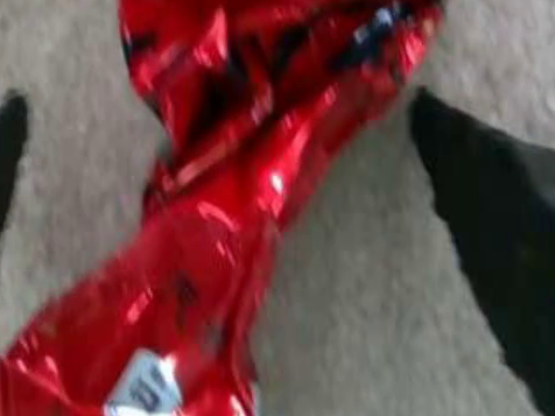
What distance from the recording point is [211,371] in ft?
0.318

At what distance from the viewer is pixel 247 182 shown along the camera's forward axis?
0.096 meters

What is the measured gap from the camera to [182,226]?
0.095 meters

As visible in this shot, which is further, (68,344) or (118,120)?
(118,120)

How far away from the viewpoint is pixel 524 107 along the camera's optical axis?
0.118 meters

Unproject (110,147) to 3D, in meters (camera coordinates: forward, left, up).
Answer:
(0.129, 0.039, 0.011)

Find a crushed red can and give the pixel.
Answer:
(276,58)

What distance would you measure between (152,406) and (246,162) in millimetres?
35

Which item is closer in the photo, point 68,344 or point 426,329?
point 68,344

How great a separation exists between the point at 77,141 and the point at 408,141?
7.4 cm

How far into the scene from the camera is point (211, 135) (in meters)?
0.096

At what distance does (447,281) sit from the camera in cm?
12.3

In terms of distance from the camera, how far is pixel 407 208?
0.123m

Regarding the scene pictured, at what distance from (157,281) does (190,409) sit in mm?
17

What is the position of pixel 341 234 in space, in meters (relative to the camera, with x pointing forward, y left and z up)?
(0.125, -0.013, -0.004)

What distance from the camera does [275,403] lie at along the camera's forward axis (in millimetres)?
129
